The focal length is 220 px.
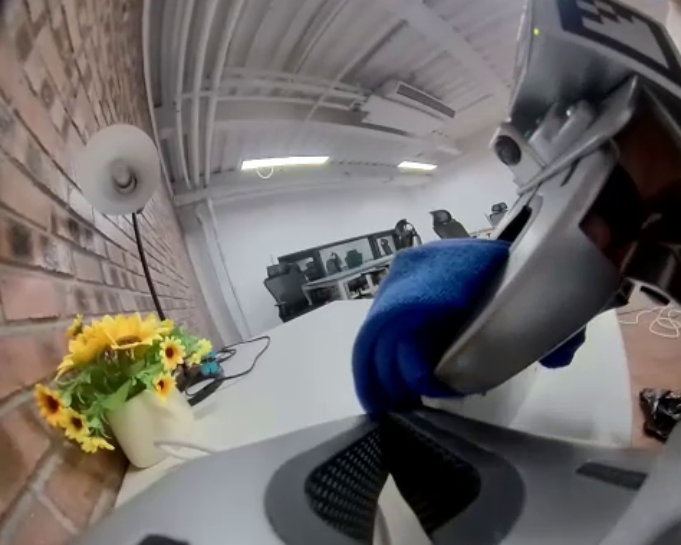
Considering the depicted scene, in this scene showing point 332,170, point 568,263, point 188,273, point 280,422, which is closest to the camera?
point 568,263

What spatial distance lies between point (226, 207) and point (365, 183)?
279.1 centimetres

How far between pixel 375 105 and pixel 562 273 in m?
3.441

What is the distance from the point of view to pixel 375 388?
0.325 feet

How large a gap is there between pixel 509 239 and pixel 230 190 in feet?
12.209

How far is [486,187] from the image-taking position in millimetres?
3974

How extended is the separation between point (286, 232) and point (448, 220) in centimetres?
286.1

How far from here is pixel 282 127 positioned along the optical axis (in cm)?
275.1

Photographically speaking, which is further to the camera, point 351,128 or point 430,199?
point 430,199

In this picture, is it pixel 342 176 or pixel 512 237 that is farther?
pixel 342 176

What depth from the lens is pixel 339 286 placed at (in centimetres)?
242.5

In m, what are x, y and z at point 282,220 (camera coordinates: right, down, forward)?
(-1.078, -0.957, 4.054)

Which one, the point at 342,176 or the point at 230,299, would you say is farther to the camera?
the point at 342,176

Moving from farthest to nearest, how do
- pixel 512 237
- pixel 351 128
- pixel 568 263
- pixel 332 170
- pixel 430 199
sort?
pixel 430 199 > pixel 332 170 > pixel 351 128 > pixel 512 237 > pixel 568 263

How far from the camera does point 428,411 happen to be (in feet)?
0.222

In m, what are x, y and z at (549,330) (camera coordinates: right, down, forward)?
(0.077, 0.020, 0.056)

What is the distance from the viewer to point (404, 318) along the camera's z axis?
0.091 meters

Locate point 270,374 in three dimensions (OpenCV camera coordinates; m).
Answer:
(-0.118, 0.162, 0.330)

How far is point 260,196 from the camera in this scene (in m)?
3.805

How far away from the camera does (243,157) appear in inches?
123.99

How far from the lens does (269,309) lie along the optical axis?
368.8 cm

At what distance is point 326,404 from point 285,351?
251mm

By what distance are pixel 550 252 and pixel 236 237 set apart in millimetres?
4041
